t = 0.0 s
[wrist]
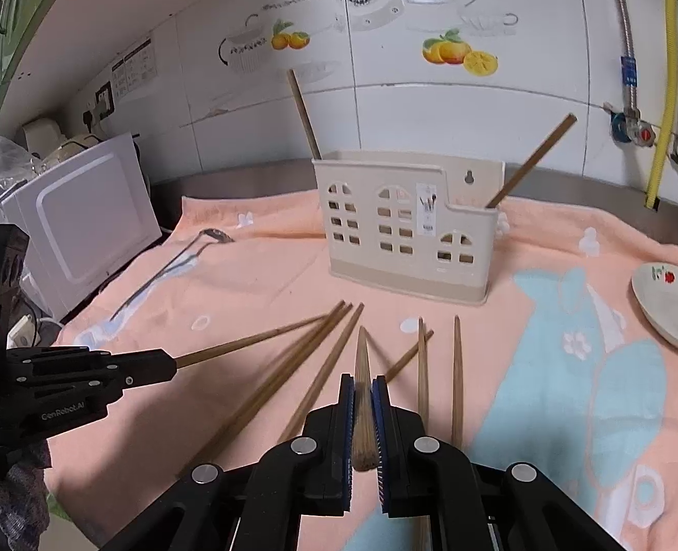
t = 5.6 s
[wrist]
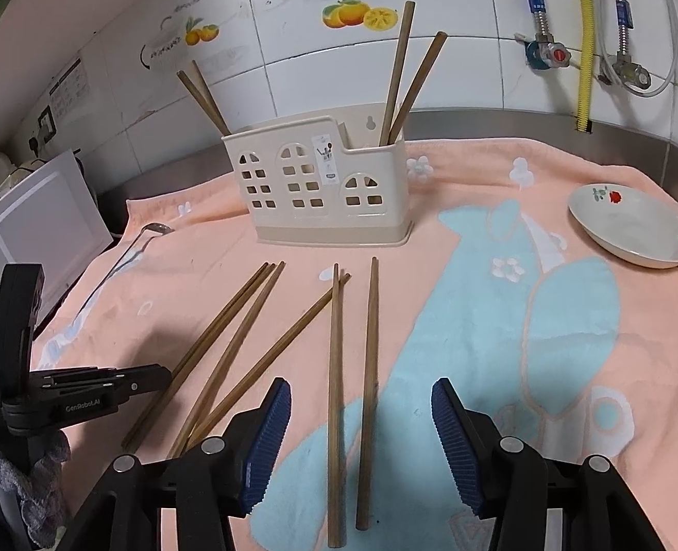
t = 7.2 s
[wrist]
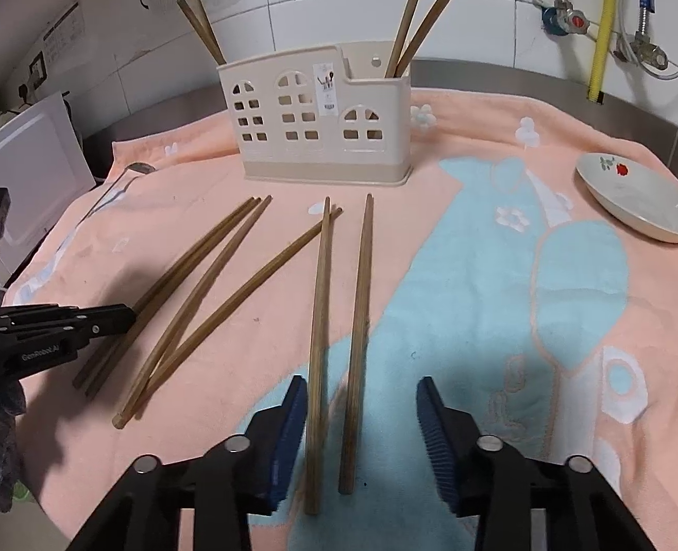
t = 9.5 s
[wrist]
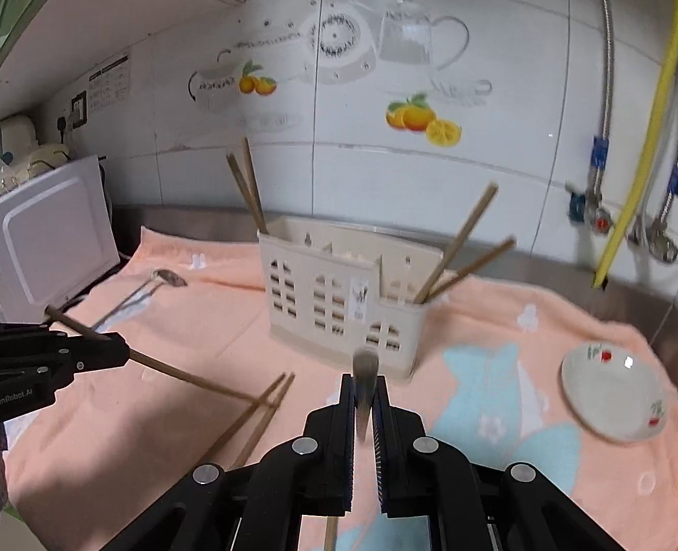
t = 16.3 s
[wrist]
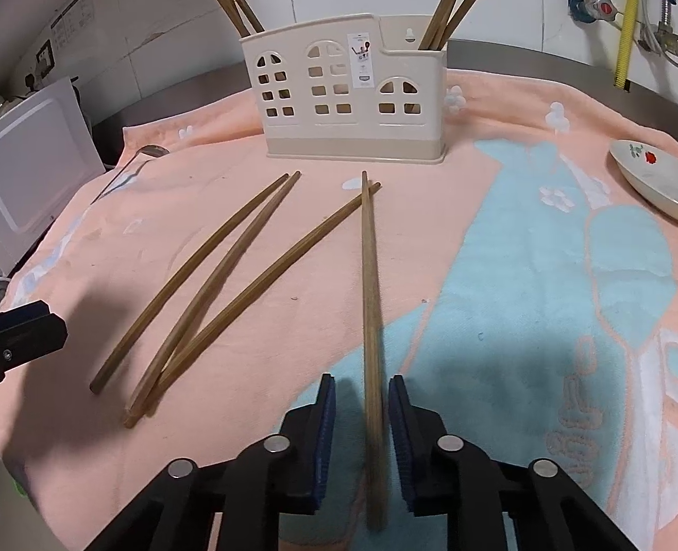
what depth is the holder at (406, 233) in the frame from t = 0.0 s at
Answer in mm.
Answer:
306
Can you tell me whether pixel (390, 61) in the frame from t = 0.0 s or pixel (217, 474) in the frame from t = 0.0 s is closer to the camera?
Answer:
pixel (217, 474) in the frame from t = 0.0 s
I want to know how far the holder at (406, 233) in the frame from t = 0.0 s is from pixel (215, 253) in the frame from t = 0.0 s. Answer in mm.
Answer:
311
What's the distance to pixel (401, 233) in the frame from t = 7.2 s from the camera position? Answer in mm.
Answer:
241
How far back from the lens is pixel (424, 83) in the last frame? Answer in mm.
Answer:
221
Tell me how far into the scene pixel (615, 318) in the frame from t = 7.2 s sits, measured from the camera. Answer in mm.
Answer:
150
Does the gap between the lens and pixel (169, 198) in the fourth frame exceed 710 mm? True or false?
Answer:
False.
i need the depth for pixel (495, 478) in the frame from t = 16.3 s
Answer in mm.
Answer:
56
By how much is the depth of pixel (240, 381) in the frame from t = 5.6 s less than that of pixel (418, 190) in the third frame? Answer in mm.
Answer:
73
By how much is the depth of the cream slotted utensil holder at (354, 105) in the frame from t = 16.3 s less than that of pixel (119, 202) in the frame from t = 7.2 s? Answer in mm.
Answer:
129
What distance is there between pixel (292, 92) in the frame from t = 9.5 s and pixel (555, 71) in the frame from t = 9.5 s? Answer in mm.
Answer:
357
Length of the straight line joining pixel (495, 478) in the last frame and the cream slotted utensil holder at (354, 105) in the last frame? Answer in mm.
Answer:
283
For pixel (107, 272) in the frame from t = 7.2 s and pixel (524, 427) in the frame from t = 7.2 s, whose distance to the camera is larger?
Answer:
pixel (107, 272) in the frame from t = 7.2 s
